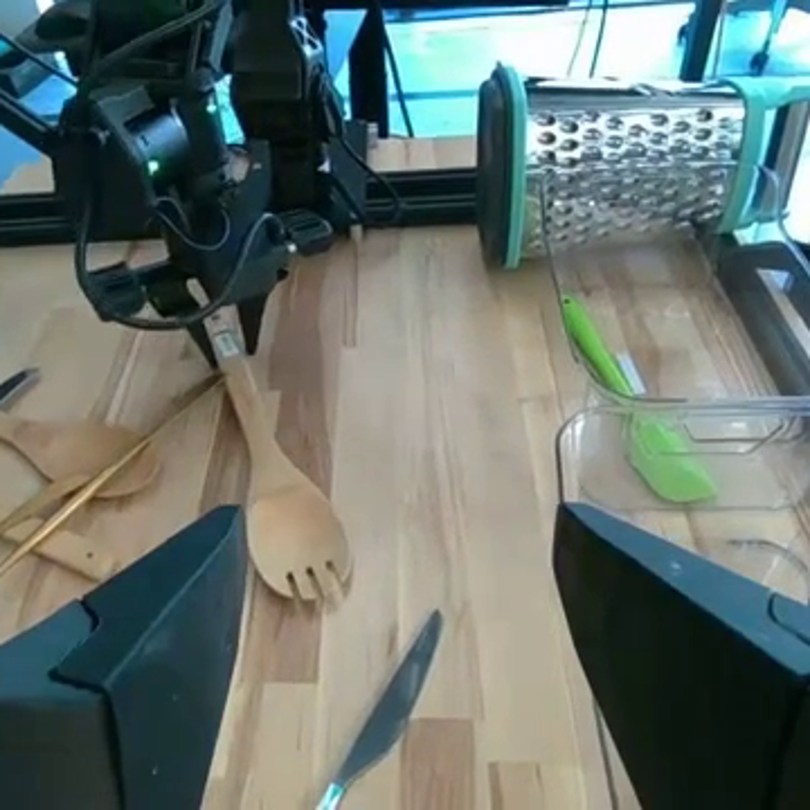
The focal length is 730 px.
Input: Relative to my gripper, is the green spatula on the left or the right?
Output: Relative to the gripper, the green spatula is on the right.
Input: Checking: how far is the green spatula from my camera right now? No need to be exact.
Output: The image puts the green spatula at a depth of 0.48 m.
